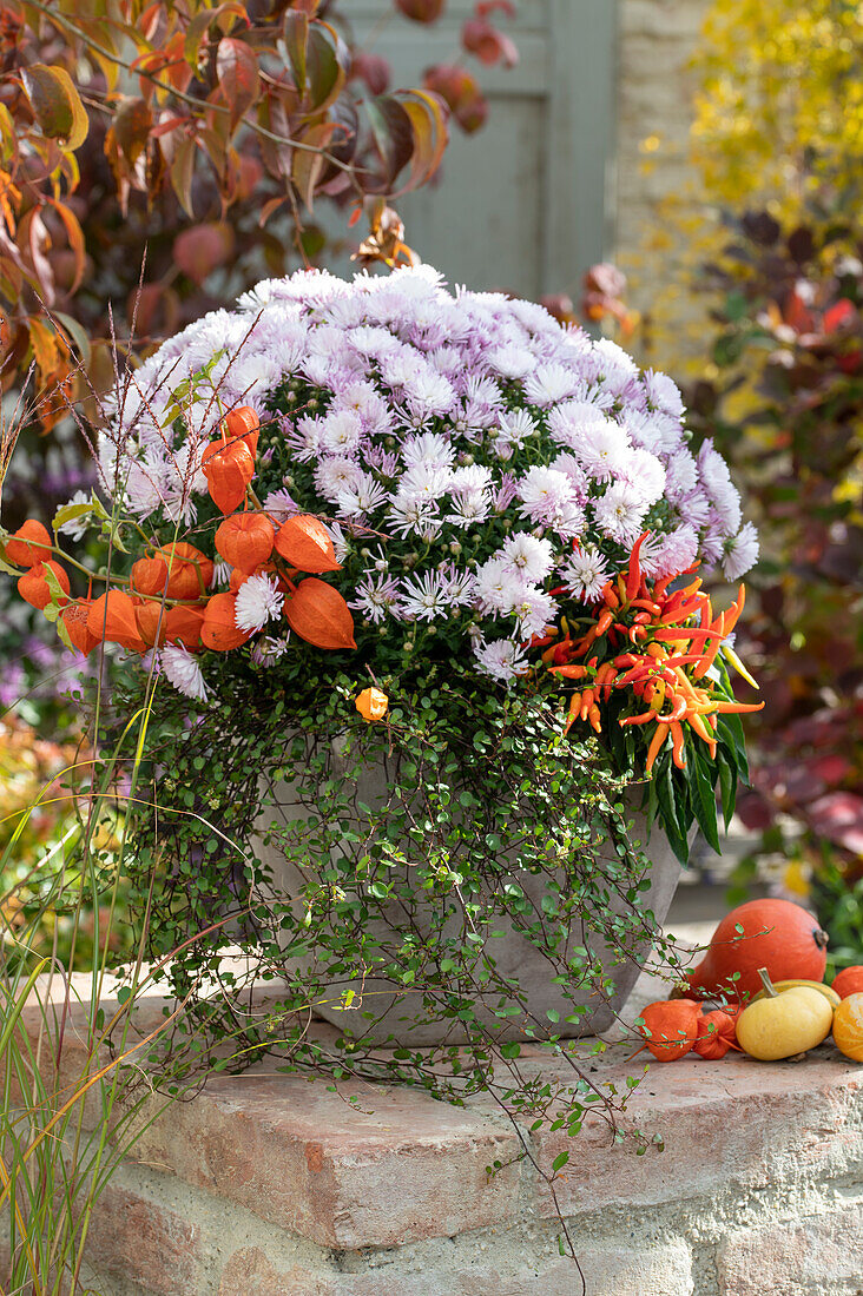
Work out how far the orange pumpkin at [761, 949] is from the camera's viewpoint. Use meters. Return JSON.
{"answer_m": 1.359}
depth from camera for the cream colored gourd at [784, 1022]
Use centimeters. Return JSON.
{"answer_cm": 130.5}
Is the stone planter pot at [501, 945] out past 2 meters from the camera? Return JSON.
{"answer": false}
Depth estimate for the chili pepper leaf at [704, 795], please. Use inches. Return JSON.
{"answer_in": 50.6}
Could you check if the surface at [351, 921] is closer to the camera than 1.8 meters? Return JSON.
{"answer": true}
